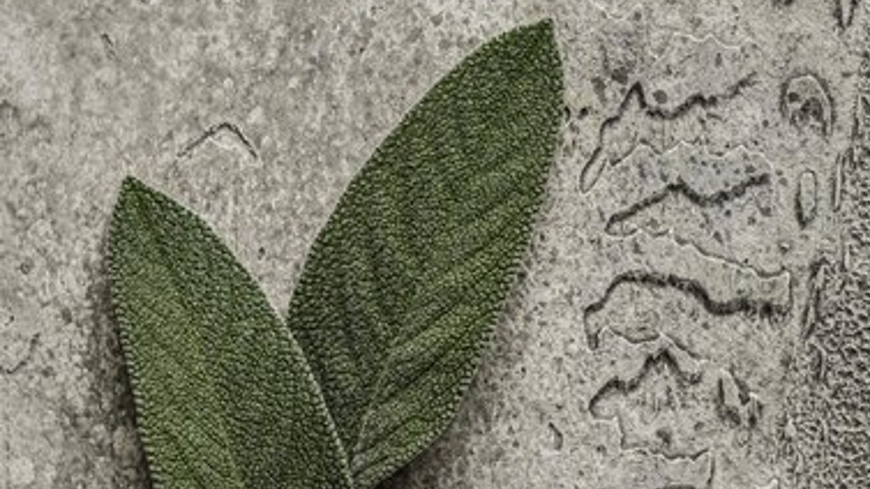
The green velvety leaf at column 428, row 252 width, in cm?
2.2 centimeters
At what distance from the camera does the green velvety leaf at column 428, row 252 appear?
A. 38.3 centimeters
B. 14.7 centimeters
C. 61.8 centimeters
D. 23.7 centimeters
A.
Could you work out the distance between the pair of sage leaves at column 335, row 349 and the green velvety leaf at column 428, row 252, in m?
0.016 meters
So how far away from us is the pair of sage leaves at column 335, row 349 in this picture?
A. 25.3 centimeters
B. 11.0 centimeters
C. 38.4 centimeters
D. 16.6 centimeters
C.
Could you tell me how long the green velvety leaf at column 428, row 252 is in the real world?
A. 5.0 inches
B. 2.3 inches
B.
